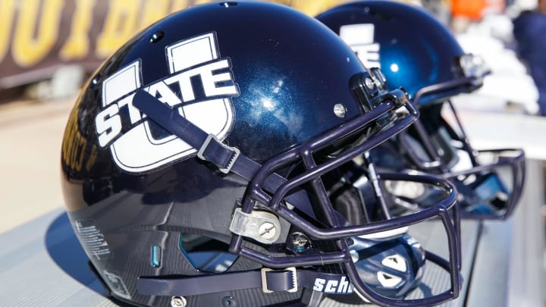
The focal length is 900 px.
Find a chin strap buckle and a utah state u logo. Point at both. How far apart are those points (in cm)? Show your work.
Chin strap buckle: at (218, 153), depth ≈ 65.0 cm
Utah state u logo: at (175, 90), depth ≈ 67.0 cm
Gap in the image plane ≈ 5.7 cm
Depth gap = 67.0 − 65.0 = 2.0 cm
Distance = √(gap in the image plane² + depth gap²) = √(5.7² + 2.0²) = 6.0 cm
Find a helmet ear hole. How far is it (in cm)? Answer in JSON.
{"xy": [206, 253], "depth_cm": 84.1}
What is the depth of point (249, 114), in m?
0.663
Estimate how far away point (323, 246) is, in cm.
68.8
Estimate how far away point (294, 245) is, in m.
0.684
